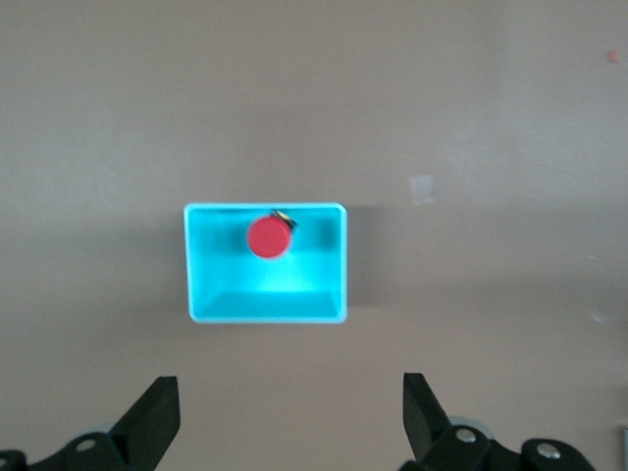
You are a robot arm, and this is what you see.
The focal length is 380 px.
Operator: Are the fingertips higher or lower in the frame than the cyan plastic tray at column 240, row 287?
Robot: Lower
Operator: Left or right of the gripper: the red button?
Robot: Left
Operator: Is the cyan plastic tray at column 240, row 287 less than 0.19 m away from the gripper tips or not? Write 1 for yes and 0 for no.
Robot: 0
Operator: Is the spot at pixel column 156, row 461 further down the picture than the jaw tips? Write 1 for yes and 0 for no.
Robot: 1
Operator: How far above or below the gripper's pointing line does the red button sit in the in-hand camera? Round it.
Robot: 0.05 m up
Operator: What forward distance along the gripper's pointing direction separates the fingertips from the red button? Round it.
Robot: 0.17 m
